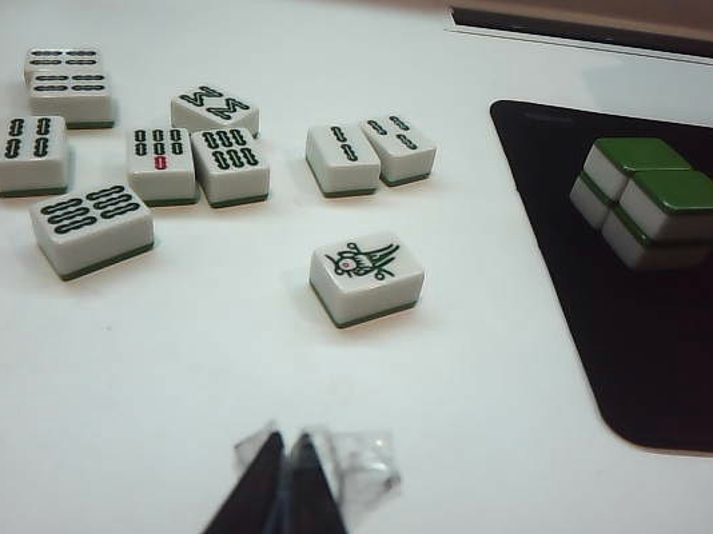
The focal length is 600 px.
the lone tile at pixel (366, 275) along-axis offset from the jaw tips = 0.155 m.
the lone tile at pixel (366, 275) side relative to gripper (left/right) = Right.
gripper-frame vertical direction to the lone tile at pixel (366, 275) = Down.
